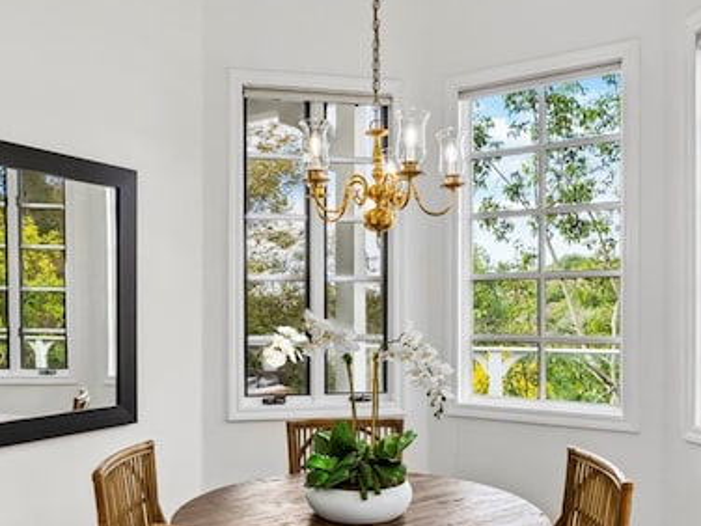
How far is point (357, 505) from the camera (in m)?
1.943
